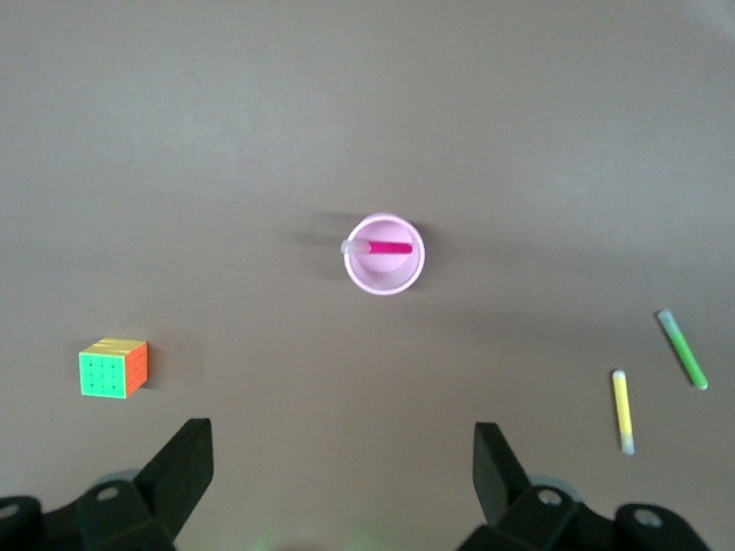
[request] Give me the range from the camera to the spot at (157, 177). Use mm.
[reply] 578 mm
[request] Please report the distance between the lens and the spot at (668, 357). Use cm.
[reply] 62.7 cm
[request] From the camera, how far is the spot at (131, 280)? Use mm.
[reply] 608 mm
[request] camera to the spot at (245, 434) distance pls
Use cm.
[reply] 65.6 cm
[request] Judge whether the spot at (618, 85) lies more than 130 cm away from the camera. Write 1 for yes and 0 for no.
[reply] 0
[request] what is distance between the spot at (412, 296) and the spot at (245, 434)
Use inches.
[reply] 12.7 in
